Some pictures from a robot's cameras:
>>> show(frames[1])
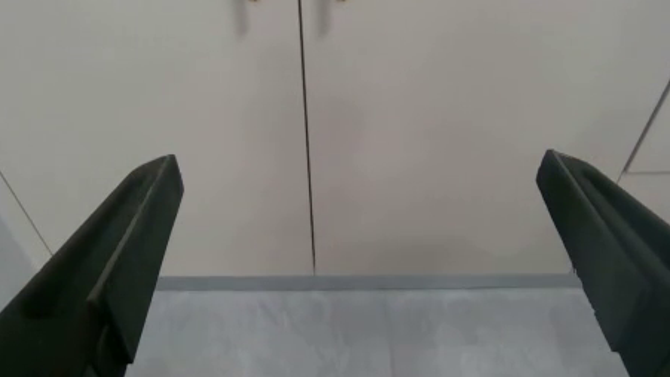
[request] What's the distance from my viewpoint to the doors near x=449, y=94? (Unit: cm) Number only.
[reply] 54.2
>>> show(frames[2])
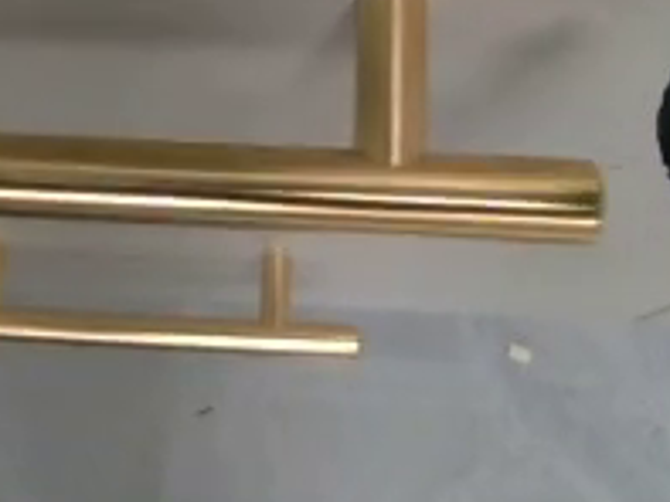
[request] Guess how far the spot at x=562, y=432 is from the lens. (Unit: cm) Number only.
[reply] 58.2
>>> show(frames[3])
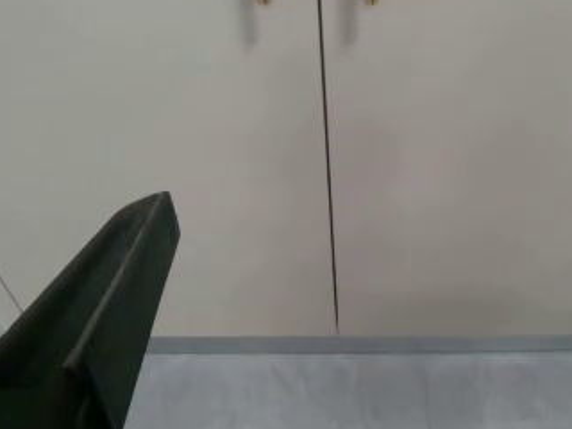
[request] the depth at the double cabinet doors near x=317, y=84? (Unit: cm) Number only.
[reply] 51.7
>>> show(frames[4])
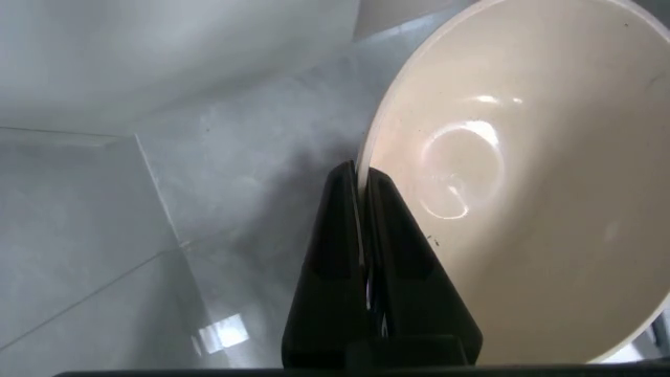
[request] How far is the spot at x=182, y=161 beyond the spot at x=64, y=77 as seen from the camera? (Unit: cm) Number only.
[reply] 37.3
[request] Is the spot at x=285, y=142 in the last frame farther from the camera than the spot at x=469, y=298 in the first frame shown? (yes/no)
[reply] No
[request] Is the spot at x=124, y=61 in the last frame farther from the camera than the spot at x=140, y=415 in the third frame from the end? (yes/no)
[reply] No
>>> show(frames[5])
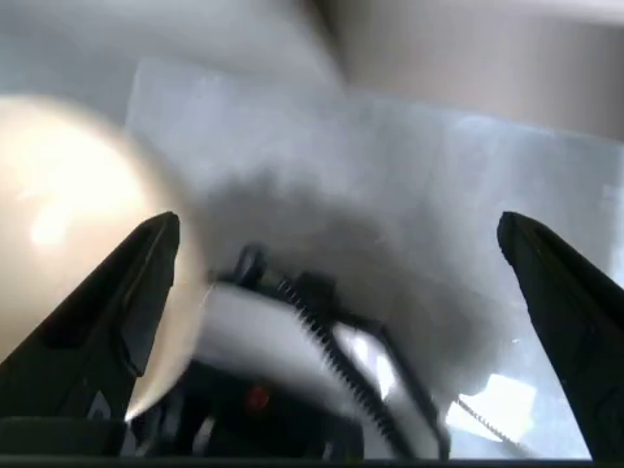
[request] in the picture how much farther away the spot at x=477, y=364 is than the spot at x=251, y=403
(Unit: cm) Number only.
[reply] 14.1
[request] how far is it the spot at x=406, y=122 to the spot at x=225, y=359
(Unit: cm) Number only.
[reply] 44.4
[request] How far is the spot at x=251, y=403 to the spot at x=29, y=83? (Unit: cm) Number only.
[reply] 54.4
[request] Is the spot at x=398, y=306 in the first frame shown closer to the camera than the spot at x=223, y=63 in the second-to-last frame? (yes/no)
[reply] No
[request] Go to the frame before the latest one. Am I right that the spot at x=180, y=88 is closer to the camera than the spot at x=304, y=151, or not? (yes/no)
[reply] Yes
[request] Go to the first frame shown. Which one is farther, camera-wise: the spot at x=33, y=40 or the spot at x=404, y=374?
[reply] spot at x=404, y=374
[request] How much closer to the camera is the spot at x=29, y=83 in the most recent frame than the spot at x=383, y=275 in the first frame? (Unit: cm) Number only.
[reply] 16.1
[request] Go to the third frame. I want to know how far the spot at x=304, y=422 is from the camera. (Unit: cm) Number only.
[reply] 77.2
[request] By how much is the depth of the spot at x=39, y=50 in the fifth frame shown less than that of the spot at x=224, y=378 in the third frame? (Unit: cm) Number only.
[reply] 22.9
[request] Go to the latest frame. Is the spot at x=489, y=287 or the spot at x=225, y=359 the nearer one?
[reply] spot at x=225, y=359
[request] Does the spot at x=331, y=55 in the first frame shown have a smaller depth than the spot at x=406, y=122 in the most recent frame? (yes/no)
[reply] Yes
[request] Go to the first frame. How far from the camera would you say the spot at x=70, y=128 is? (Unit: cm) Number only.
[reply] 56.0
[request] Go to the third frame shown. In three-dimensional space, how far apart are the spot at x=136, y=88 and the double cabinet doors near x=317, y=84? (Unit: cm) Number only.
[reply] 15.9
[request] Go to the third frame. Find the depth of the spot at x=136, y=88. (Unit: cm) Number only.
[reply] 53.5
